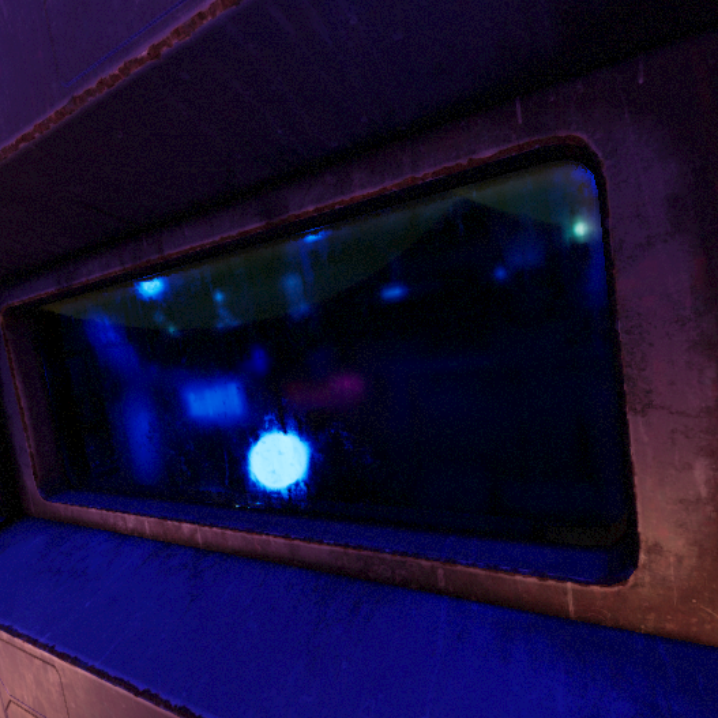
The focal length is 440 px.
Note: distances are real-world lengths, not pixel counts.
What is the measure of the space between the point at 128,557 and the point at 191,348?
1017 mm

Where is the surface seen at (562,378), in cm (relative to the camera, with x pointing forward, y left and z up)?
(131, -59, -6)

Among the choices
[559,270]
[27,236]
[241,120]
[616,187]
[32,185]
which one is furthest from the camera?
[27,236]

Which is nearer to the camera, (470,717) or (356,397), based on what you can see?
(470,717)

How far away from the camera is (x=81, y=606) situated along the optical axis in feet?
5.76

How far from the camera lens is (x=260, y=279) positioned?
1.75 meters

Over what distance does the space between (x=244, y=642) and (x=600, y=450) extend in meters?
1.27

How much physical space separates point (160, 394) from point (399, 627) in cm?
153

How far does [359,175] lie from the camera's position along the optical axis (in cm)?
131

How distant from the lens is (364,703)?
3.79 feet

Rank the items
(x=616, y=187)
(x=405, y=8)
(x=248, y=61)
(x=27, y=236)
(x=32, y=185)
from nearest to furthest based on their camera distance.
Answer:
(x=405, y=8)
(x=248, y=61)
(x=616, y=187)
(x=32, y=185)
(x=27, y=236)

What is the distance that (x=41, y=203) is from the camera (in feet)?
4.94

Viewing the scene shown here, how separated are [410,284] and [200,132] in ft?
2.52

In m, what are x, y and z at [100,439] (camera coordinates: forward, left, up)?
(2.44, 1.50, -0.46)

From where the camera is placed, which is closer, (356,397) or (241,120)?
(241,120)

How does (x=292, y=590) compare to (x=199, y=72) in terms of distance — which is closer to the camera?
(x=199, y=72)

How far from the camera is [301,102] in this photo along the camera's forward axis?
1.08 metres

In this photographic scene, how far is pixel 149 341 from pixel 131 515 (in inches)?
34.3

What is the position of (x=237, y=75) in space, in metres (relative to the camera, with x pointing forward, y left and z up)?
(0.98, 0.28, 0.65)

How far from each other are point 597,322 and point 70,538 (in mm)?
2644

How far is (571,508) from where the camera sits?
136cm

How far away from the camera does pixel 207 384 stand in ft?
6.50

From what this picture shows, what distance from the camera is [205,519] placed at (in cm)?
191
